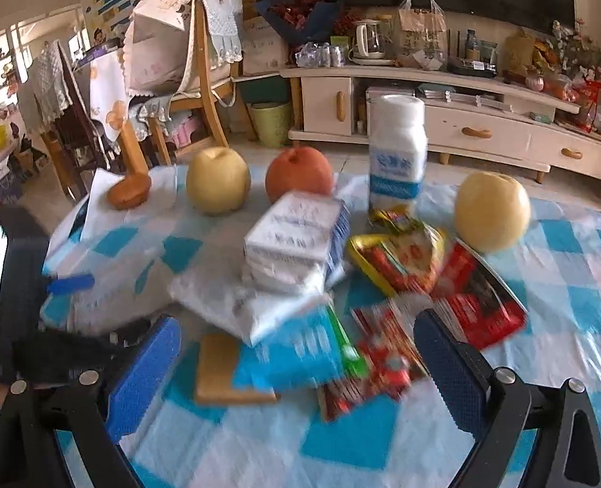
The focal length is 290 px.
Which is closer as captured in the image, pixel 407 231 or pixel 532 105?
pixel 407 231

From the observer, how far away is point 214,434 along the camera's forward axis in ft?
0.533

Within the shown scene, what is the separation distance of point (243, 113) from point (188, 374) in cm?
166.8

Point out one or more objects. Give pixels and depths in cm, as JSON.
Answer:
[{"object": "snack wrappers", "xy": [372, 341], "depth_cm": 16.9}]

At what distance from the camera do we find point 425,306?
18.8 cm

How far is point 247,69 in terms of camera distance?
4.501 feet

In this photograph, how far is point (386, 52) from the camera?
3.552 ft

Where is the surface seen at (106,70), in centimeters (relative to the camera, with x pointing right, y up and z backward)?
(-90.4, 80.2, -95.8)

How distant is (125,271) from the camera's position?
0.268m

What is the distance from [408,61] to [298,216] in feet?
4.054

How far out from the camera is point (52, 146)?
1.397m

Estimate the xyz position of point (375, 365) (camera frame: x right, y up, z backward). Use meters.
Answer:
(0.045, -0.073, -0.160)

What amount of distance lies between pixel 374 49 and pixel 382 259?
4.115ft

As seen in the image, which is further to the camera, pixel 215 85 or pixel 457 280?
pixel 215 85

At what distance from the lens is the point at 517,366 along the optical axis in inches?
6.41

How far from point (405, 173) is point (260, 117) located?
1.419 m

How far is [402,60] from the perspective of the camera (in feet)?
3.458

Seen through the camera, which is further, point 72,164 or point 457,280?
point 72,164
